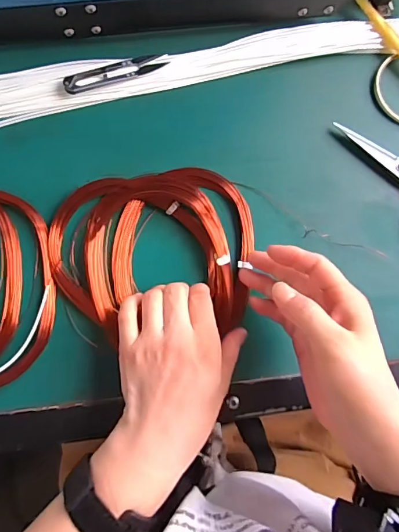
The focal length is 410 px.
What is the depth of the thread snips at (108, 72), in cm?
39.8
